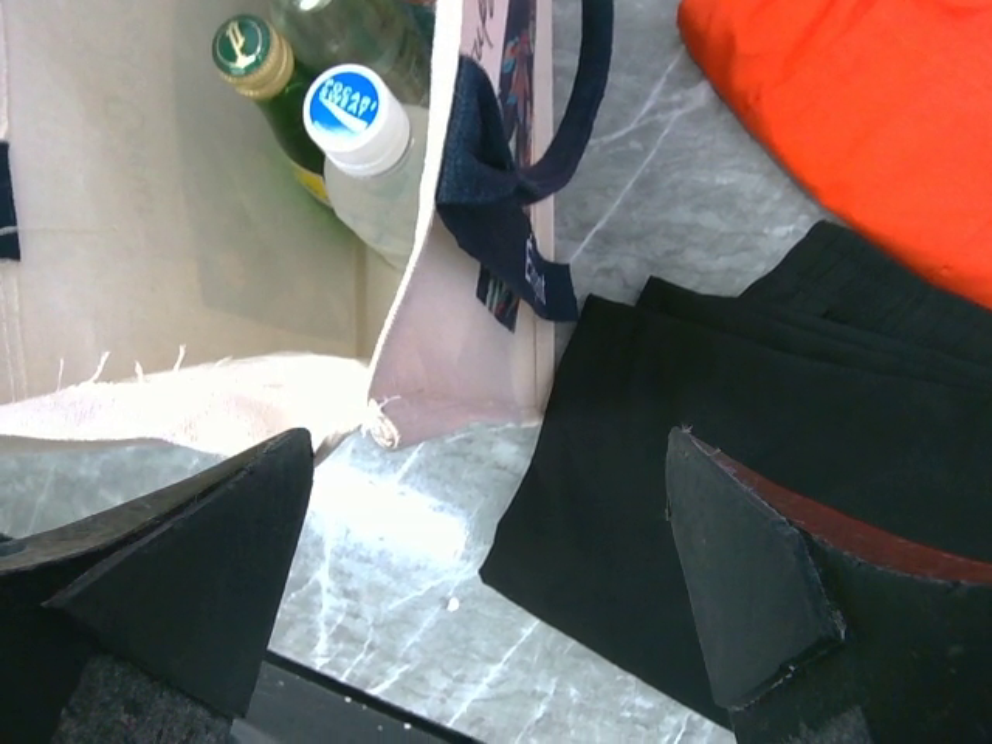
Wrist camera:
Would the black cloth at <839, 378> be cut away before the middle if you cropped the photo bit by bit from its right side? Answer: yes
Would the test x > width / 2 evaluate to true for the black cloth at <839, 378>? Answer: yes
